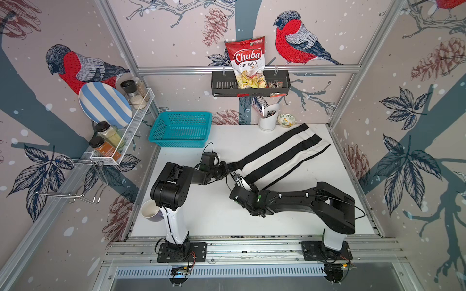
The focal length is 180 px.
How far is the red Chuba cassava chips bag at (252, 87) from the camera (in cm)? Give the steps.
Endpoints: (238, 88), (267, 86)
Physical size ≈ 14.8 cm
Size in pixels = √((267 - 238)² + (88 - 86)²) = 29 px
Distance = focal length · physical size / size in pixels = 180 · 14.8 / 29 = 91.9 cm
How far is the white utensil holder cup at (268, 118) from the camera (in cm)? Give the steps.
Endpoints: (266, 131), (271, 104)
Physical size ≈ 18.4 cm
Size in pixels = √((271 - 266)² + (131 - 104)²) = 27 px
Distance = focal length · physical size / size in pixels = 180 · 18.4 / 27 = 122.7 cm
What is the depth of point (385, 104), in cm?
81.9
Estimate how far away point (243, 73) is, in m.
0.855
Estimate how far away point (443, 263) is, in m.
0.605
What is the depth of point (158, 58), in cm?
91.3
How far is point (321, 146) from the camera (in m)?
1.084
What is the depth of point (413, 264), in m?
0.715
